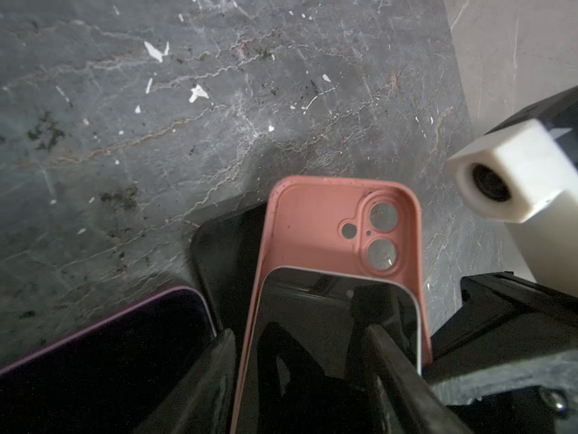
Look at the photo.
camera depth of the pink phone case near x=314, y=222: 11.9 centimetres
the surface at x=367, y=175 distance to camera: 21.4 centimetres
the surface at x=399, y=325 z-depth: 9.4 centimetres
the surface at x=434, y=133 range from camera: 32.0 centimetres
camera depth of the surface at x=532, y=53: 39.2 centimetres
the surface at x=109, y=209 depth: 10.3 centimetres
